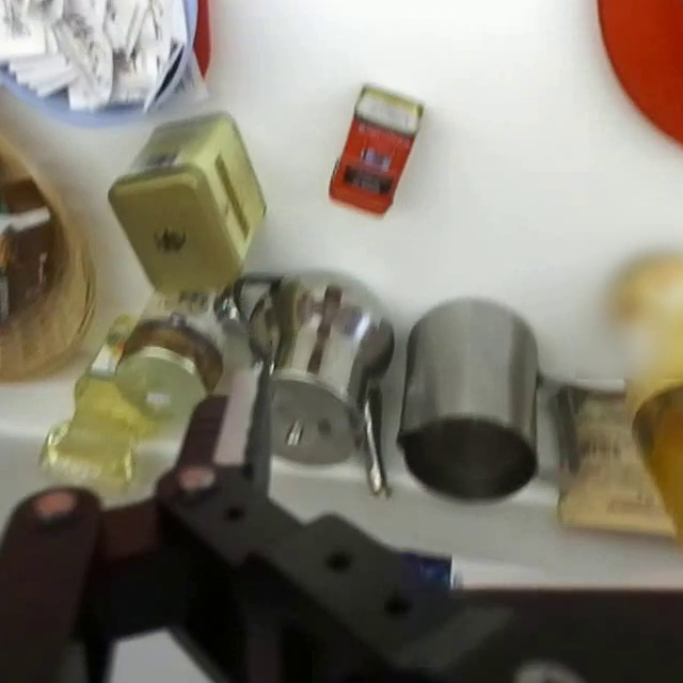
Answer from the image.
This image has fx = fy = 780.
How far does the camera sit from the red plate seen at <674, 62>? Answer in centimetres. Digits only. 46.5
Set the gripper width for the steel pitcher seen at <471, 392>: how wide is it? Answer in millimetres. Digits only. 95
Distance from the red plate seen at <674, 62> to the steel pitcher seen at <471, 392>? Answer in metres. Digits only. 0.242
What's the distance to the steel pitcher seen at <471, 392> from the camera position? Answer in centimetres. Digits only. 53.9
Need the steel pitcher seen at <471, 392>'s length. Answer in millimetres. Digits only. 155
